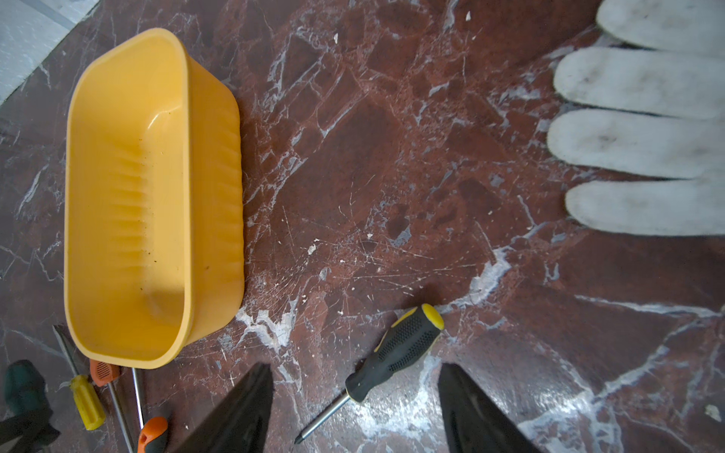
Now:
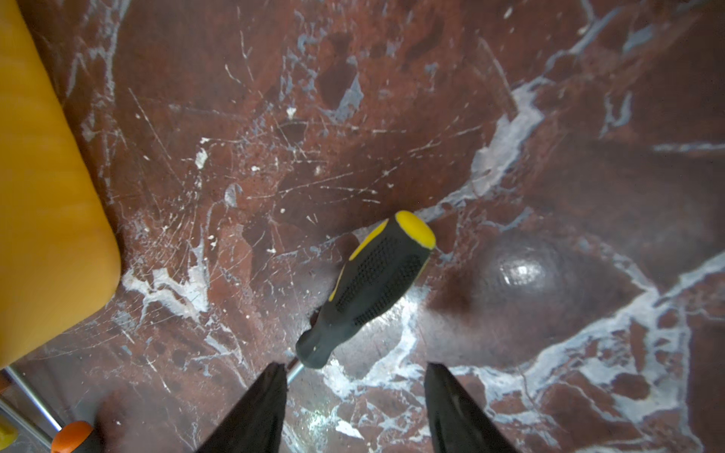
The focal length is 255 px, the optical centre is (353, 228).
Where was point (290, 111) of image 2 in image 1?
[369, 235]
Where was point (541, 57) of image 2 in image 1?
[508, 236]
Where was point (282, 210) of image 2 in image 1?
[353, 288]
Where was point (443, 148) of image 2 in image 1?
[453, 272]
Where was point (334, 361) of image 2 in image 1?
[367, 404]
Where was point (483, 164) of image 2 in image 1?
[477, 285]
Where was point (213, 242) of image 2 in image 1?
[304, 300]
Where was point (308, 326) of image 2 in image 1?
[353, 371]
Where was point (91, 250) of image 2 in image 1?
[236, 290]
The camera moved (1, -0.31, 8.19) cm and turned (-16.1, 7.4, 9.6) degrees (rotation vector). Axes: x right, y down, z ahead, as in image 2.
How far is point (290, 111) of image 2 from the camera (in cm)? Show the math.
Same point in image 1: (369, 235)
Lens distortion: small, but non-square pixels can throw off triangulation
Estimated depth ~ 10.9 cm
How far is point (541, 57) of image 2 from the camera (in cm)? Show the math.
Same point in image 1: (508, 236)
Lens distortion: small, but non-square pixels can throw off triangulation
Estimated depth ~ 8.6 cm
